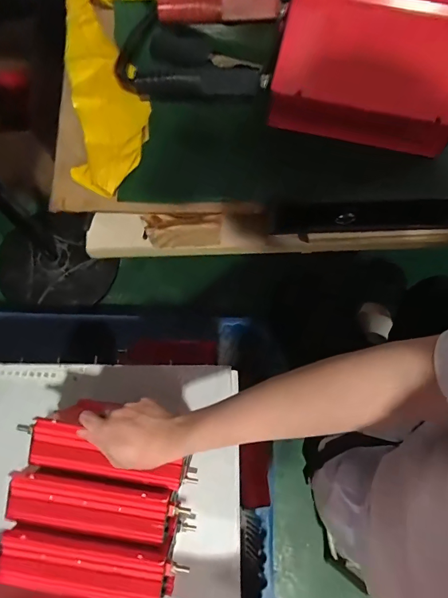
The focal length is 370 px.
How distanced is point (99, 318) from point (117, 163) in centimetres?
68.7

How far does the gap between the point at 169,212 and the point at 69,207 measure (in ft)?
0.369

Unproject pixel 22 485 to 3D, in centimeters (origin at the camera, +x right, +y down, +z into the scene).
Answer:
(-25.7, 24.0, 45.8)

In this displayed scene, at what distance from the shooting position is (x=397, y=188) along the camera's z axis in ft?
1.452

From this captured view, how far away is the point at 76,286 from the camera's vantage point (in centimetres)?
121.8

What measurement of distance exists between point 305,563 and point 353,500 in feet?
2.129

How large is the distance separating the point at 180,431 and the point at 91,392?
0.893 feet

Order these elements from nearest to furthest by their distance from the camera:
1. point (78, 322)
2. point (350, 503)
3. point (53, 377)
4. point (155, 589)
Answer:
point (155, 589)
point (350, 503)
point (53, 377)
point (78, 322)

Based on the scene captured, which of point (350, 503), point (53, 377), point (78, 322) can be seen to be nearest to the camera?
point (350, 503)

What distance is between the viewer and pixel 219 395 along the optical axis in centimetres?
63.6

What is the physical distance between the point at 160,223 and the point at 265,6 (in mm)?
267

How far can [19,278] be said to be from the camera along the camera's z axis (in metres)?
1.200

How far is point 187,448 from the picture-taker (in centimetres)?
42.4

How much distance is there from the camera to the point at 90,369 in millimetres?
654

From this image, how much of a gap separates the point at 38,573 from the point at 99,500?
0.353 ft

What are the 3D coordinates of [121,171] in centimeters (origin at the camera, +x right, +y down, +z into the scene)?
(-11.5, -13.9, 43.2)

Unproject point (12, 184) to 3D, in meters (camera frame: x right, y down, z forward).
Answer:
(-0.686, -0.363, 1.253)

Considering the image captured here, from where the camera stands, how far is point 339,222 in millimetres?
507

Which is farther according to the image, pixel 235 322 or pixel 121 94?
pixel 235 322

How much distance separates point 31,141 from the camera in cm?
117.1

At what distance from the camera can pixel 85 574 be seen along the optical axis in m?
0.433

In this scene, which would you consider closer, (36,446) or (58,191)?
(58,191)

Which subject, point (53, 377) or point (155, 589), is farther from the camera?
point (53, 377)
